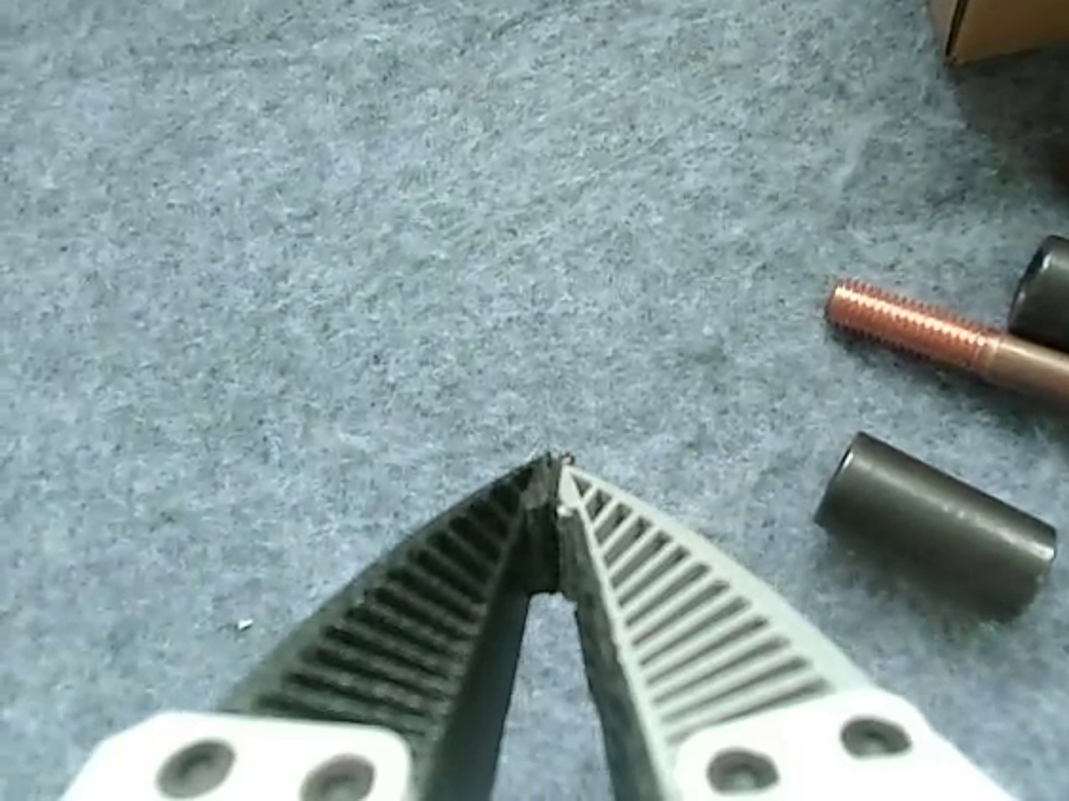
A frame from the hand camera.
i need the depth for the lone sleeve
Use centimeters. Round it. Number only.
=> 14
